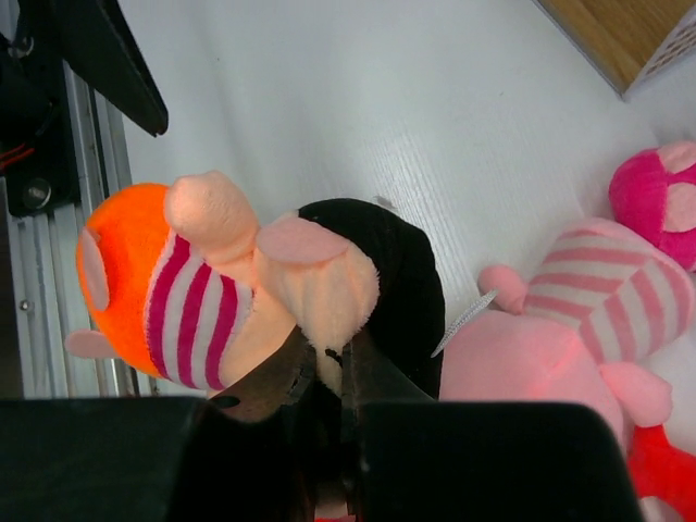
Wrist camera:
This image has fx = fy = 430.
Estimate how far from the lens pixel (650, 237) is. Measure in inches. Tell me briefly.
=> 10.3 in, roughly.
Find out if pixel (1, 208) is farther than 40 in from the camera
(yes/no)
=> no
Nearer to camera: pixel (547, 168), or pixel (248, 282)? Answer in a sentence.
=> Pixel (248, 282) is the nearer one.
